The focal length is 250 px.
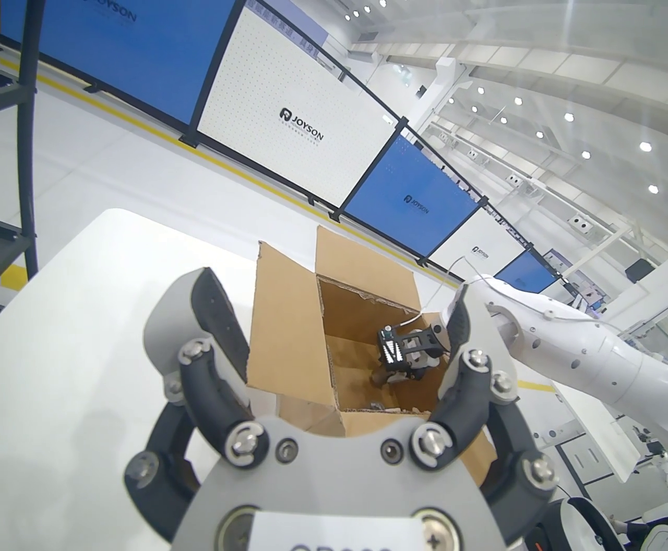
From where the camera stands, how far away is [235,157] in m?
2.147

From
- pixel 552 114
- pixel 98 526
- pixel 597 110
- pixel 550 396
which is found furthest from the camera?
pixel 552 114

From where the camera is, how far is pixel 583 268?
5.371 metres

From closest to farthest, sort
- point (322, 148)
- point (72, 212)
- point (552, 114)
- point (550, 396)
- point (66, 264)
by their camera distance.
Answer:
point (66, 264)
point (72, 212)
point (322, 148)
point (550, 396)
point (552, 114)

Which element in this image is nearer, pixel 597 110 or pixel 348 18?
pixel 597 110

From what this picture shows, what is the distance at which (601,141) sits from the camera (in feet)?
14.510

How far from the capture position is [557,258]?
17.931 feet

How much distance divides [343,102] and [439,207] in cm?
155.7

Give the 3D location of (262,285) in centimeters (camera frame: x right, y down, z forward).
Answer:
(-9.6, 1.2, 30.8)

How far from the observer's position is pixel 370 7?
5080mm

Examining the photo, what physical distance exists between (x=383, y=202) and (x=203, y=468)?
2.726m

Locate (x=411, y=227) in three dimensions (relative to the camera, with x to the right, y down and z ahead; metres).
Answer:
(0.868, -0.585, 3.024)

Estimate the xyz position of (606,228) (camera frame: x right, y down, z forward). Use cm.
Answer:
(594.2, -105.3, 512.1)

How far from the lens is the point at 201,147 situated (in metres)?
2.048

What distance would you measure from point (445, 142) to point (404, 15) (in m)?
2.946

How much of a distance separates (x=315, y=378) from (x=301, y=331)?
60mm

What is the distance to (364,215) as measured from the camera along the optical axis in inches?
110.57

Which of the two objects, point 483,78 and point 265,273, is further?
point 483,78

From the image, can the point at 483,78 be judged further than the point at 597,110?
Yes

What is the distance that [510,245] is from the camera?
342.8 centimetres

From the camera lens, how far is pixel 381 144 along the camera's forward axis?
2320 mm

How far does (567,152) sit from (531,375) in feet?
18.273

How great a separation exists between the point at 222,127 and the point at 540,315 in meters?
2.411
